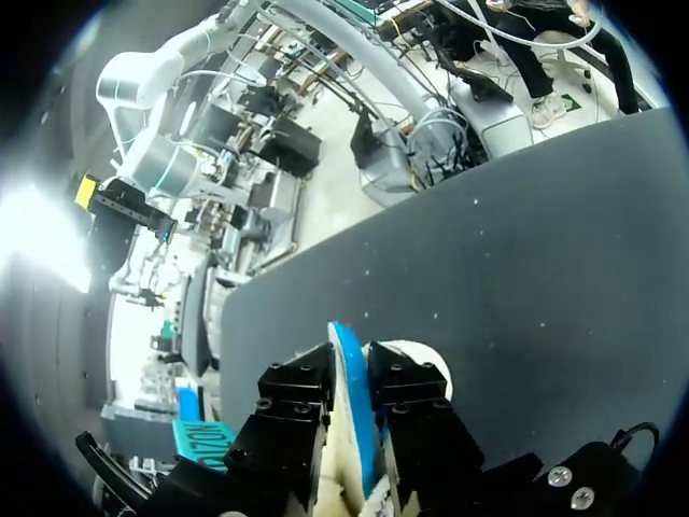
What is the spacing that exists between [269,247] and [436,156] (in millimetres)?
1682

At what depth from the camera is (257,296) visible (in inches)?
16.53

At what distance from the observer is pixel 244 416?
0.362 metres

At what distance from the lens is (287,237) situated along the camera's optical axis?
1.860 meters

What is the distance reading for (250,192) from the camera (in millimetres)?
1772

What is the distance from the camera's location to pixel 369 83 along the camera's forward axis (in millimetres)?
1909

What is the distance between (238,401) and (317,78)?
123.1 cm

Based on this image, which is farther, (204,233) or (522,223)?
(204,233)

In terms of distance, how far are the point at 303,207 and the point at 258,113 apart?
2.702 metres

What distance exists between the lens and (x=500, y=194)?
0.500ft

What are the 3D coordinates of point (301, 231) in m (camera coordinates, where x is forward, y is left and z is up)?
(1.840, 0.407, 0.281)

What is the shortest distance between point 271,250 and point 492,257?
2.048 metres

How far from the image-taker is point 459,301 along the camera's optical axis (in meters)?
0.160

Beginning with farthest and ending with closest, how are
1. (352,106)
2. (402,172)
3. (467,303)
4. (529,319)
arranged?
(352,106) → (402,172) → (467,303) → (529,319)

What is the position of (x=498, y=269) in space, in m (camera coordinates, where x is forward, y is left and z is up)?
(0.143, -0.109, -0.003)

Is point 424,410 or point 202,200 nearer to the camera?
point 424,410

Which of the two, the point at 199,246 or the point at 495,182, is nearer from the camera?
the point at 495,182

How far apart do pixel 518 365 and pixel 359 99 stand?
138.6 centimetres

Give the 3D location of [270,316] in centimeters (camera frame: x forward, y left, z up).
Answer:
(36.3, 13.6, -8.6)

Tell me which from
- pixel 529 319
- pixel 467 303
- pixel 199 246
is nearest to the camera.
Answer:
pixel 529 319

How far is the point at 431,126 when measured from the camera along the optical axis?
2.512 feet

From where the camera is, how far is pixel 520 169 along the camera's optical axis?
0.140 m

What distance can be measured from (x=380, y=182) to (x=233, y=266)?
262.1 cm
